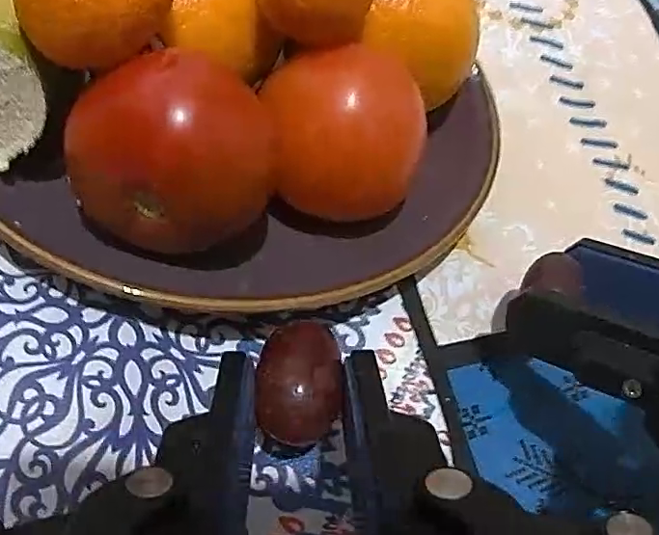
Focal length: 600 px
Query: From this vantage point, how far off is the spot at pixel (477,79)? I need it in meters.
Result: about 0.210 m
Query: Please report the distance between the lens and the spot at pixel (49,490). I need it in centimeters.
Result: about 11.2 cm
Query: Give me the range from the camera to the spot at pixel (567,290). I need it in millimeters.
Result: about 155 mm
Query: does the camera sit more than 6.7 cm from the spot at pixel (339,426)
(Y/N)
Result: Y
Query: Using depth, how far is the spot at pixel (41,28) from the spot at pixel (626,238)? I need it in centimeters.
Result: about 19.7 cm
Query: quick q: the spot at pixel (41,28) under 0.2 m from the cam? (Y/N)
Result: Y
